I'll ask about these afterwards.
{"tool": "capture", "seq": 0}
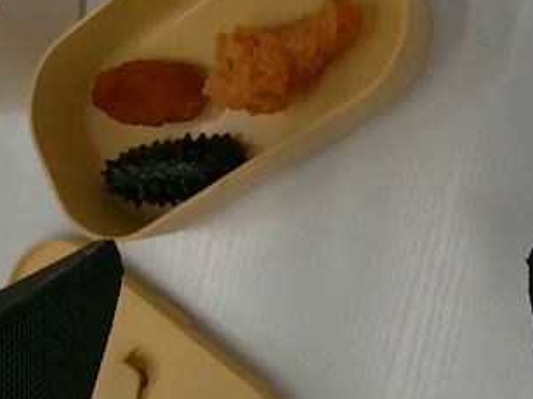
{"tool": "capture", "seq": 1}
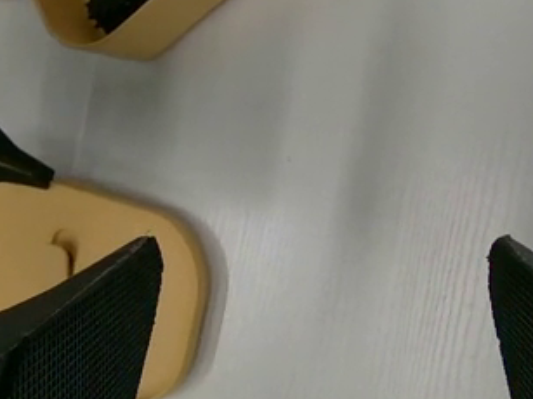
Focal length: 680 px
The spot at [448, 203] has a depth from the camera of 11 in.
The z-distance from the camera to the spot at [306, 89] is 13 in.
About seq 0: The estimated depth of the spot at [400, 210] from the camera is 11 in.
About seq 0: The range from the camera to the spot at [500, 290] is 11 in.
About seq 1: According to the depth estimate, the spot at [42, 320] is 4 in from the camera.
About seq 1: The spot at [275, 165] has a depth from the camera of 13 in.
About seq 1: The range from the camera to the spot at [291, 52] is 13 in.
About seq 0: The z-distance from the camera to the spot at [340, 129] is 11 in.
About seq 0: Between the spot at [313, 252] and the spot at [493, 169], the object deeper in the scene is the spot at [313, 252].
